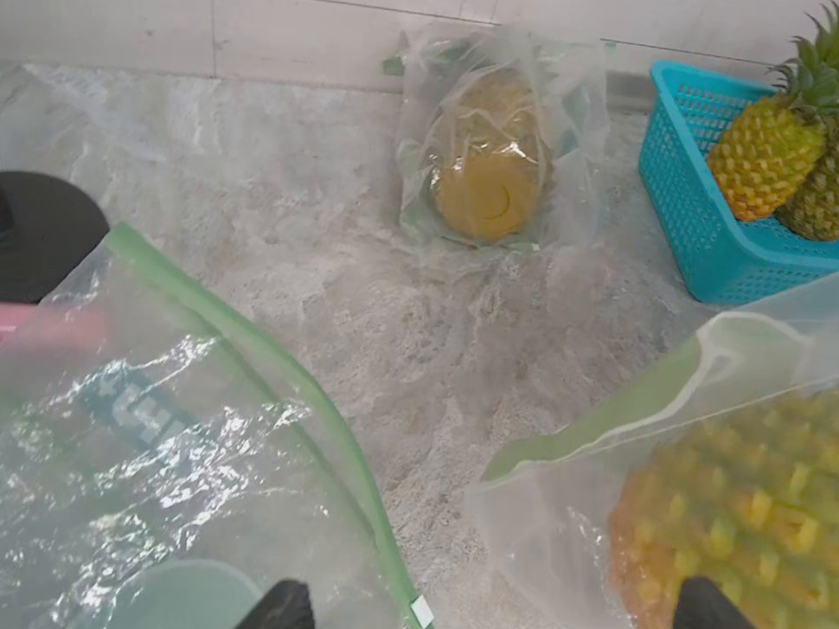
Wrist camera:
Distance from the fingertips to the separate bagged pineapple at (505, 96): thirty-nine centimetres.
